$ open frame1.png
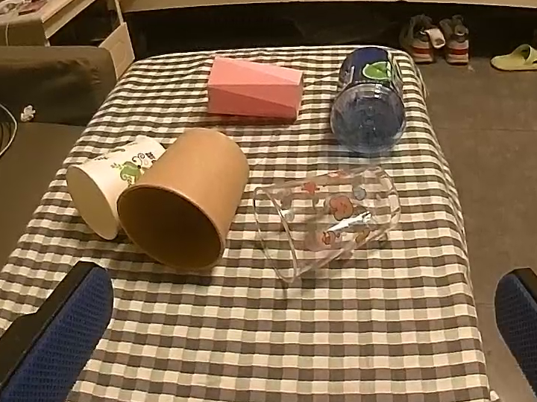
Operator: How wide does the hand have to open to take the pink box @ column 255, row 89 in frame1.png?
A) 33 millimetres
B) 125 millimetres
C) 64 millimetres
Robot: C
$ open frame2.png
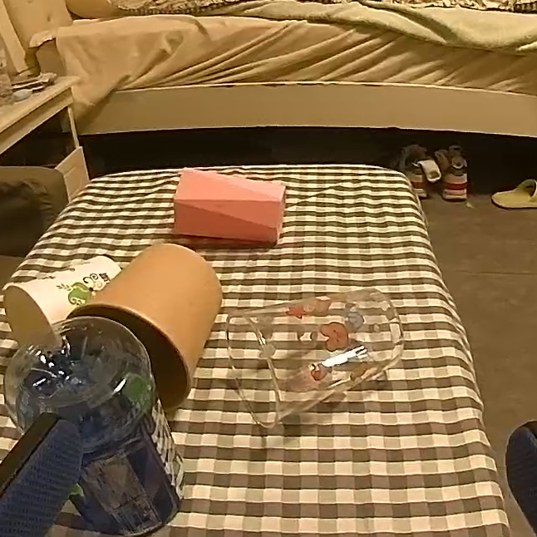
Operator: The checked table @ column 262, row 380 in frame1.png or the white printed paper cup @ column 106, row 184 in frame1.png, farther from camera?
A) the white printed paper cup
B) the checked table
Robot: A
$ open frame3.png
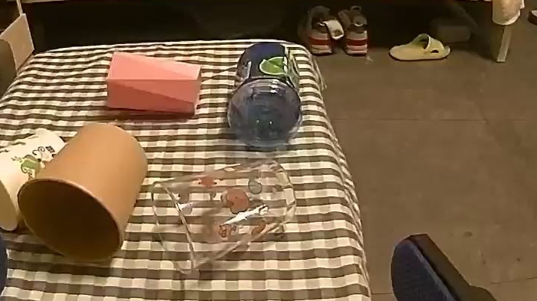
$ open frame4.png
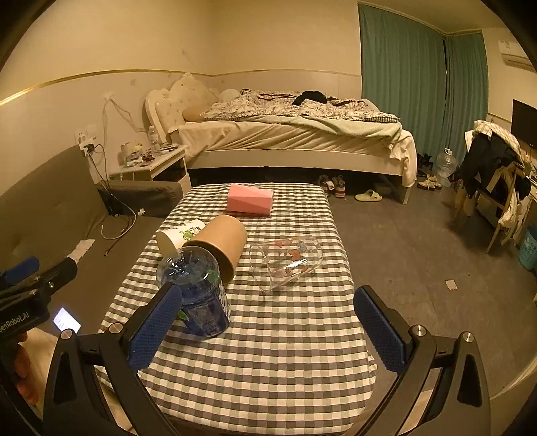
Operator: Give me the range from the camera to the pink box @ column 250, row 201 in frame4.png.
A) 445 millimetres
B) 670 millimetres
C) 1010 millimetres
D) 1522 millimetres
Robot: A
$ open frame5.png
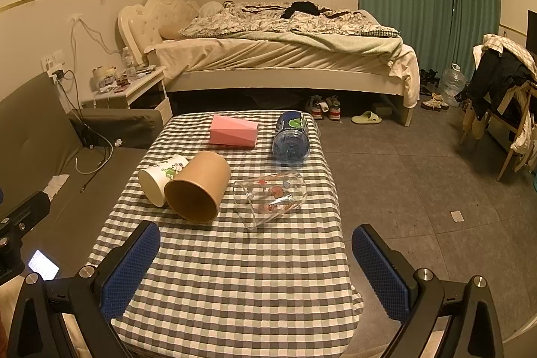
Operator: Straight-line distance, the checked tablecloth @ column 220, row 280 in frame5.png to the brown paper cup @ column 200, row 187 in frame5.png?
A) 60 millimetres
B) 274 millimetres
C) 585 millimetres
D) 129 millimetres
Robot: D
